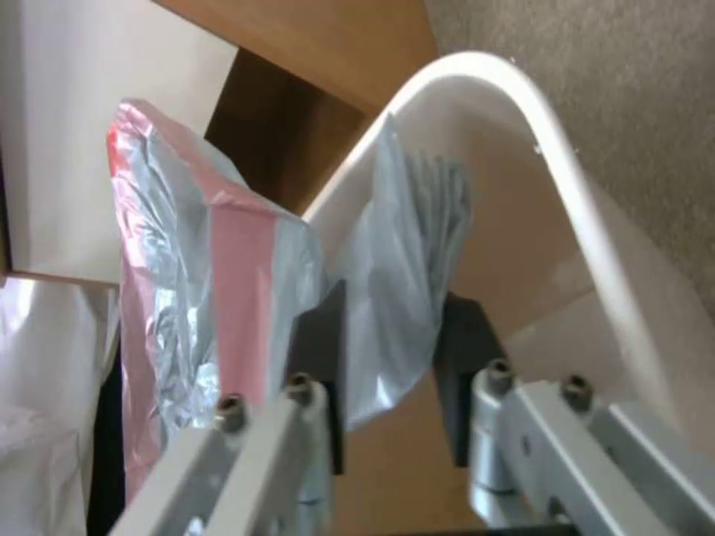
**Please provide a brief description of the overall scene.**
A two-fingered gripper is positioned around a crumpled grey piece of plastic above a white, round-cornered container. A shiny silver and pink wrapper lies to the left, with white plastic material at the lower left. Brown wooden surfaces and a greyish-brown floor are visible in the background.

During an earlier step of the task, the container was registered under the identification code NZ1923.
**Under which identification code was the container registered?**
NZ1923

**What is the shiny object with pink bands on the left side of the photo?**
A plastic bag or wrapper

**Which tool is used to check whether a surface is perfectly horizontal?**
A spirit level

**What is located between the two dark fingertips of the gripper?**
A crumpled grey plastic piece

**How far is point [625, 302] from me, looking through this camera? Round it.**
8cm

**Which is the more faraway one, point [409, 35] or point [187, 36]?**
point [409, 35]

**The spot @ [395, 297] is how far from the camera? Round it.**
12cm

**Which sits in front relative to the camera, point [53, 112] or point [386, 155]?**
point [386, 155]

